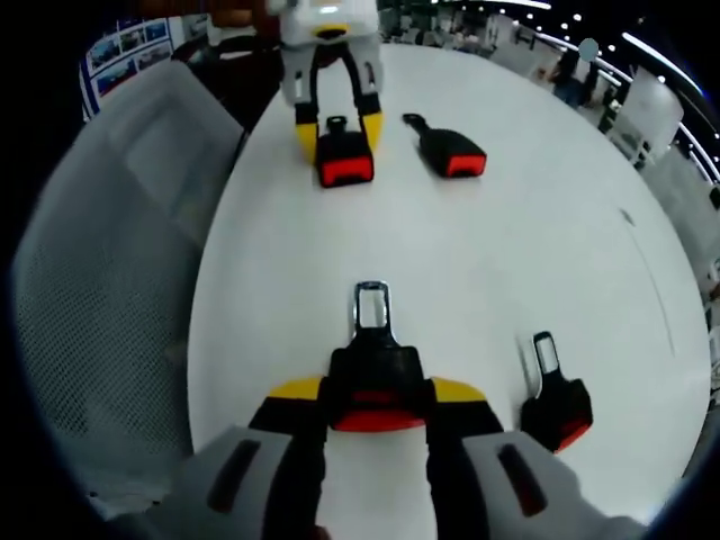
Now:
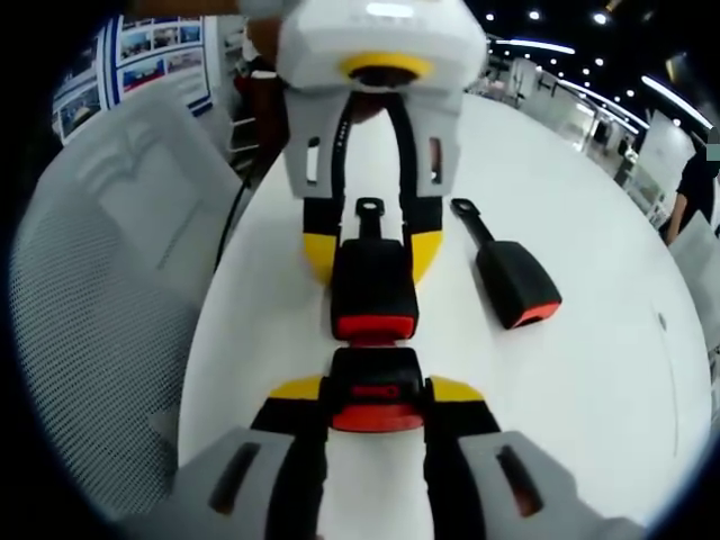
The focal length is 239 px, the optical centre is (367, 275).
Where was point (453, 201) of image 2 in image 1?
[404, 116]
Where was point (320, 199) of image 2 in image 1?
[304, 104]
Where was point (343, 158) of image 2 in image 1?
[315, 87]
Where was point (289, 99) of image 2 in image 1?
[284, 54]
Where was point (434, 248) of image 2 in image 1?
[379, 123]
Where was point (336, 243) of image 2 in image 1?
[316, 135]
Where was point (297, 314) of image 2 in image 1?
[292, 182]
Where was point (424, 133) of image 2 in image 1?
[362, 61]
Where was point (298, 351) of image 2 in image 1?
[294, 199]
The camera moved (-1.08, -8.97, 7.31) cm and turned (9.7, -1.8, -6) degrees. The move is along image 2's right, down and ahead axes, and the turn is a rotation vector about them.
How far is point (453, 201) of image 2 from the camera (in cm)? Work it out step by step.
Same point in image 1: (404, 116)
Lens distortion: too large to triangulate
Depth by eye ~ 23.9 cm
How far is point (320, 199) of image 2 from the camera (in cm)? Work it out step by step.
Same point in image 1: (304, 104)
Lens distortion: too large to triangulate
Depth by eye ~ 13.0 cm
